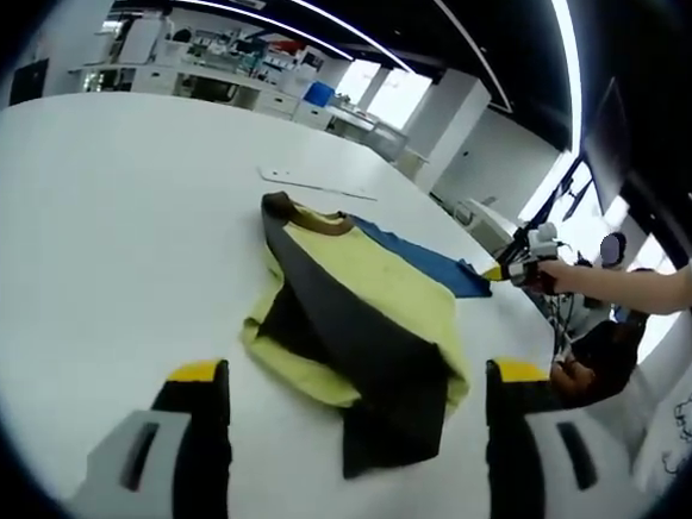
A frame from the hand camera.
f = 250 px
Query: Distance of the thin pale strip at x=317, y=183 from the lens?
Result: Approximately 496 millimetres
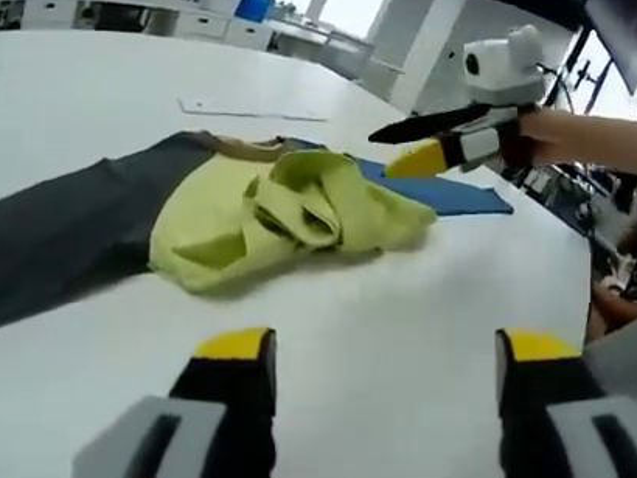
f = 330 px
Query: Distance of the white tabletop at x=384, y=298 from the lens?
Result: Approximately 272 millimetres
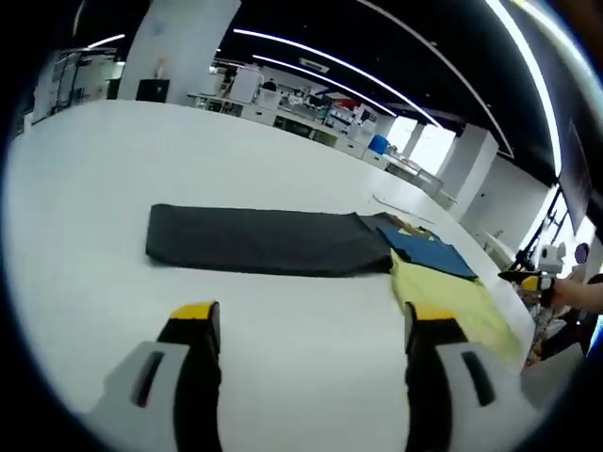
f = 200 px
Query: Distance of the spot at x=429, y=137 from the lens?
Result: Approximately 5036 millimetres
